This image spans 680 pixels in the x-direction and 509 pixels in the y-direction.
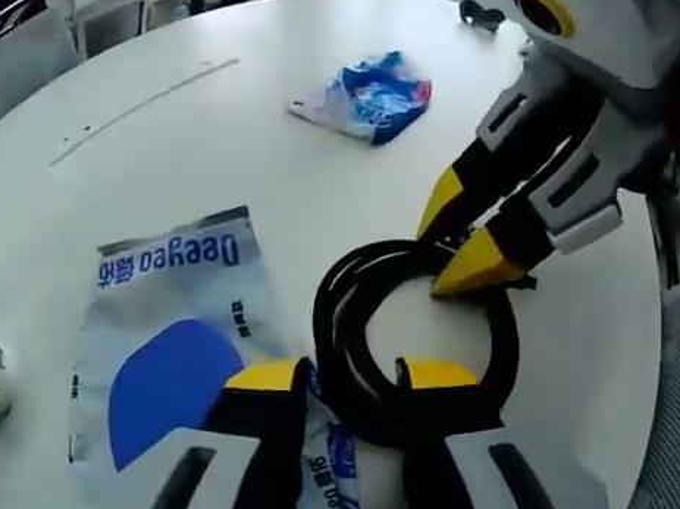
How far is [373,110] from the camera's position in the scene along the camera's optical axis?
244 mm

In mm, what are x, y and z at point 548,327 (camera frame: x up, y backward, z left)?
(-45, -147, -120)

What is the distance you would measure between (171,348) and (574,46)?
0.675ft

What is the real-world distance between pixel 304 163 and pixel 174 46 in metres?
0.515

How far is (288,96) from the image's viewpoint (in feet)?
0.950

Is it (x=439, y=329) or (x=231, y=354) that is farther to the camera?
(x=439, y=329)

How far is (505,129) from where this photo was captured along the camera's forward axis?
0.125 metres

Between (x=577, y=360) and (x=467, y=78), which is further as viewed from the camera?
(x=467, y=78)

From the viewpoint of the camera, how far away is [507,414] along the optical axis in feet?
0.394

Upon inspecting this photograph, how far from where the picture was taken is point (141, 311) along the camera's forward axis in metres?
0.134

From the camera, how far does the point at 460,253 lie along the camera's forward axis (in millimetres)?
136

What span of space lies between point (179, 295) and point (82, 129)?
1.038 ft

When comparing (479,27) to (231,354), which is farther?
(479,27)

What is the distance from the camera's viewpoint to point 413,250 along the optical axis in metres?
0.167

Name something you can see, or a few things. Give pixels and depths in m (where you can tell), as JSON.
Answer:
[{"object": "bench", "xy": [209, 132], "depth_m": 0.245}, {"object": "black cable coil", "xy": [414, 338]}, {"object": "flat packet", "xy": [187, 352], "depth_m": 0.124}, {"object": "crumpled bag", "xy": [370, 103], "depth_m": 0.253}]

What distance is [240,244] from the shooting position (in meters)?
0.155

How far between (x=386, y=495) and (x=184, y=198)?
211mm

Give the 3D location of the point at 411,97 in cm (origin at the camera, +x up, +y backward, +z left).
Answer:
(16.0, -28.4, -7.4)
